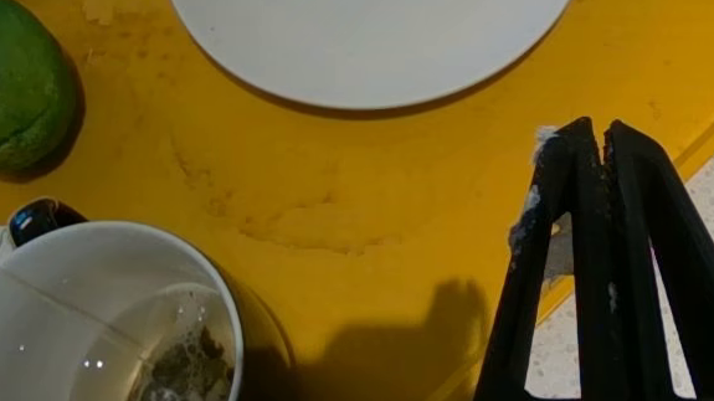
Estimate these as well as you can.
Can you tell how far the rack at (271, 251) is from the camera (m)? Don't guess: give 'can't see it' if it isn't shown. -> can't see it
Find a mug. Give the pixel, then the depth in m. Don't guess: give 'can't see it' if it isn't shown. -> (83, 373), 0.299m
If I drew a straight line from the spot at pixel (693, 121) to the spot at pixel (374, 47), how long would it be (m)? -> roughly 0.148m
From where this photo was taken, how far away is the spot at pixel (388, 328) (m)? -> roughly 0.338m
